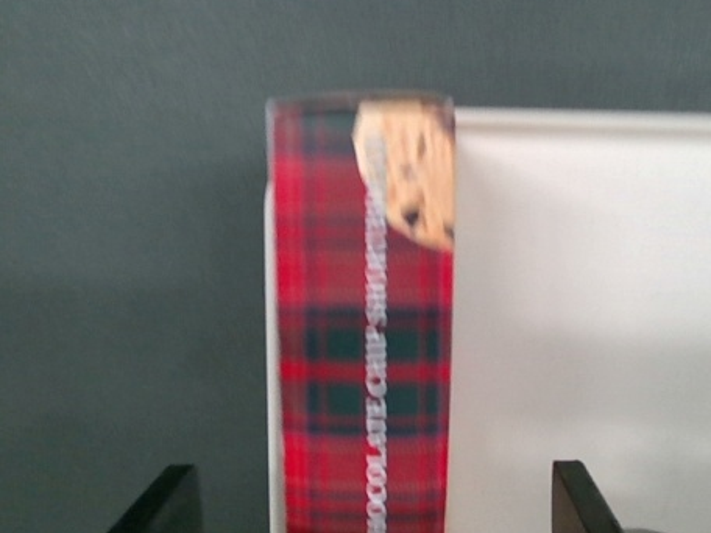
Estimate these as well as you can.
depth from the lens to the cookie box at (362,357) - 14.1 cm
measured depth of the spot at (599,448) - 21.4 cm
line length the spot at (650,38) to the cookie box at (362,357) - 14.9 cm
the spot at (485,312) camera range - 21.1 cm
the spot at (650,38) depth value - 19.5 cm
